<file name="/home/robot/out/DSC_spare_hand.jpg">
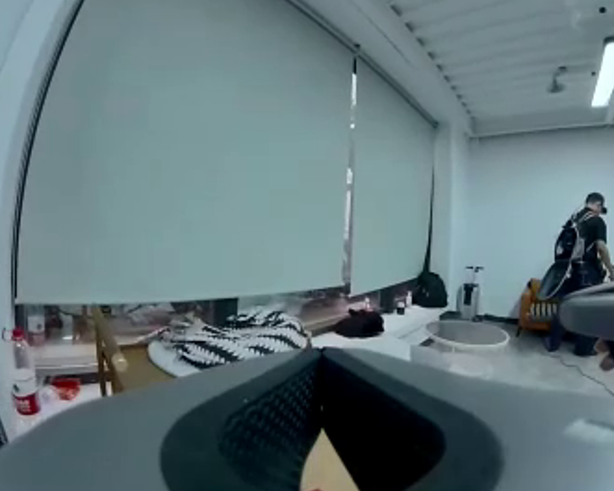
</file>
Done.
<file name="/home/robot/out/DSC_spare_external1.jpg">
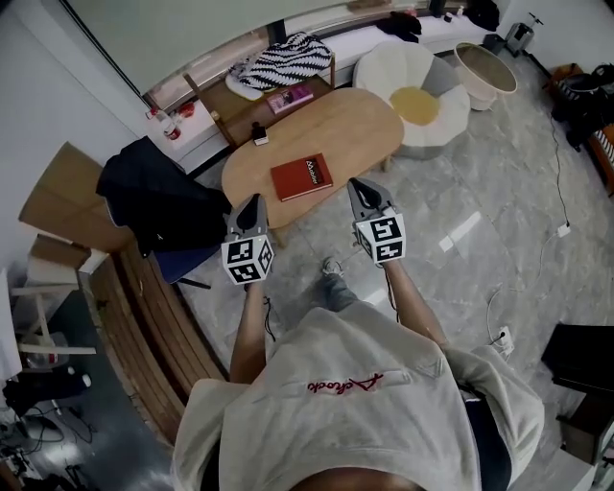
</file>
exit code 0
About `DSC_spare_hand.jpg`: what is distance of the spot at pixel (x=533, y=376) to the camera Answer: 1.85m
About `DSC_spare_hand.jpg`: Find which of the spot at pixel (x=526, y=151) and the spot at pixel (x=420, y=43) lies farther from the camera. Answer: The spot at pixel (x=526, y=151)
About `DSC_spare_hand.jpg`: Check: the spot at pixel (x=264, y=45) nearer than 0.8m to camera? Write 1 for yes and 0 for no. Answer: 0
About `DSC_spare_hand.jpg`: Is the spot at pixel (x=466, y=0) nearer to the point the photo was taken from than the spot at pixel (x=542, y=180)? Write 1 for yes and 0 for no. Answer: 1
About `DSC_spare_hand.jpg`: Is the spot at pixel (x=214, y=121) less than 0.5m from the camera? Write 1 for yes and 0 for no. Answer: 0
